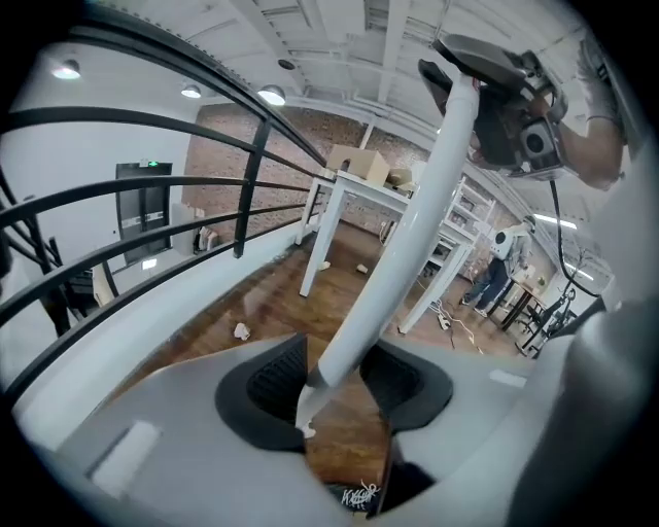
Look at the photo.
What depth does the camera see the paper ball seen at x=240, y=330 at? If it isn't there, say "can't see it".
about 0.61 m
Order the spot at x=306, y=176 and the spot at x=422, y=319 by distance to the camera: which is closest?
the spot at x=422, y=319
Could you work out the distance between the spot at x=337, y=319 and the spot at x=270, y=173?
about 4.07 m
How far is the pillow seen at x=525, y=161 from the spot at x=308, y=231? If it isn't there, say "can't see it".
can't see it
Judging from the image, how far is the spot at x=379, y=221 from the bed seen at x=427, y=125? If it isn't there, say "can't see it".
can't see it
